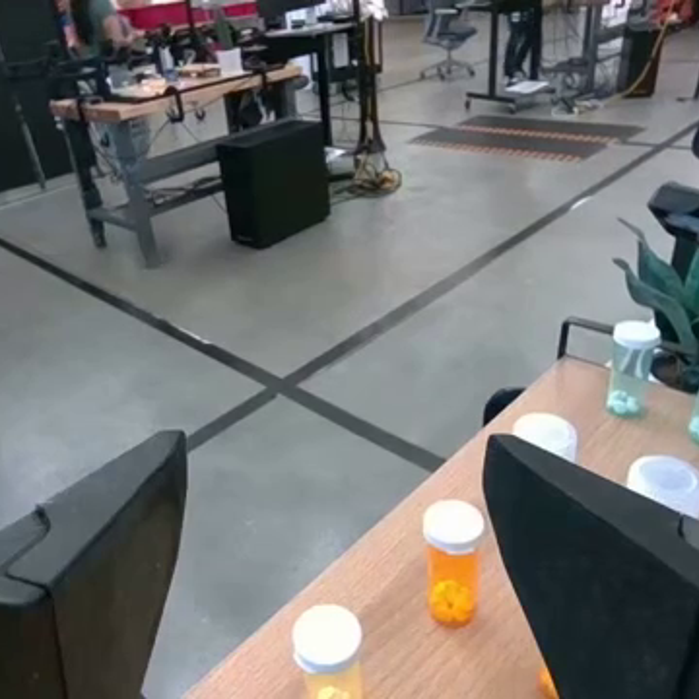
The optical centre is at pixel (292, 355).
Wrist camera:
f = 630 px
from the fingertips to the orange medicine bottle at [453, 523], what's the x, y, z offset in cm? axes are x right, y up, z backward. (6.2, -5.6, -17.1)
